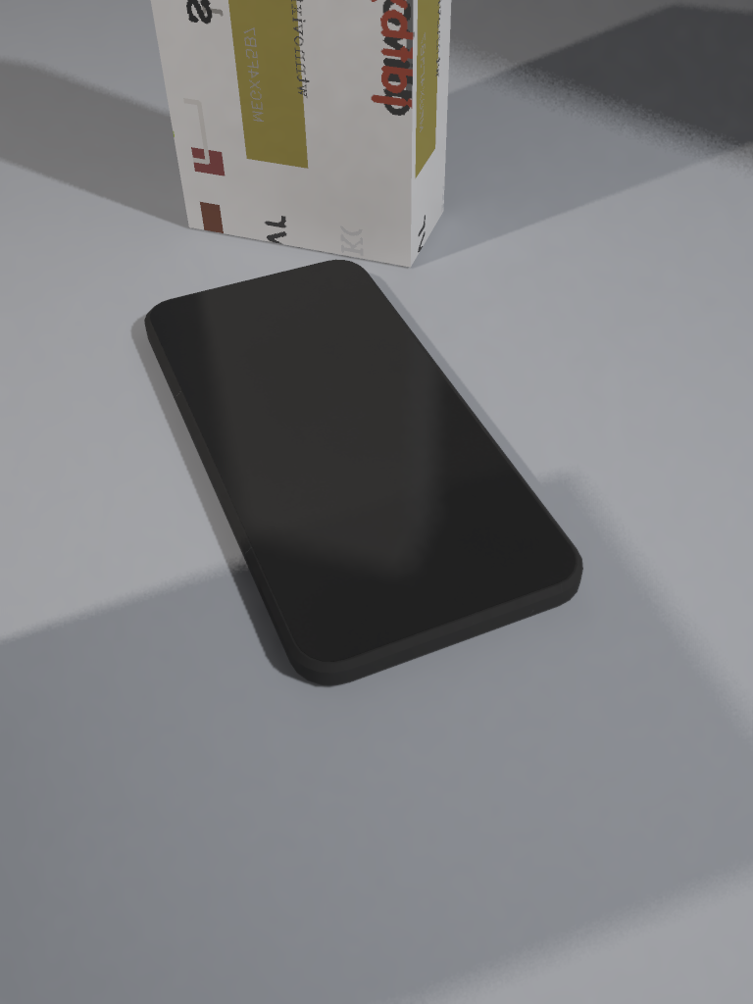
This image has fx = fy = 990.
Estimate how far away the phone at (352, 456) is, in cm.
27.9
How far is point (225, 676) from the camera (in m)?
0.227
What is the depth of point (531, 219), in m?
0.364
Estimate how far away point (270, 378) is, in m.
0.288
